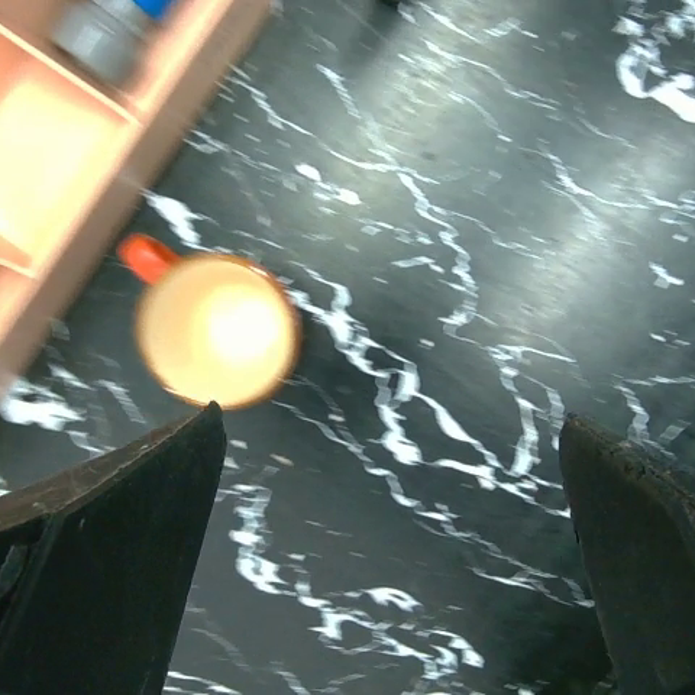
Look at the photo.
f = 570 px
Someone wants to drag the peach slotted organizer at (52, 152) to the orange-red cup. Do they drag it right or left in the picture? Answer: right
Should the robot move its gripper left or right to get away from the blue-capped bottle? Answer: right
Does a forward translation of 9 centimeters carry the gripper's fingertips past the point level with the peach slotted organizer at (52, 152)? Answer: no
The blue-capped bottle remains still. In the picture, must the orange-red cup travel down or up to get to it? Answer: up
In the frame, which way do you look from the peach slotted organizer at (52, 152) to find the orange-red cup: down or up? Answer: down
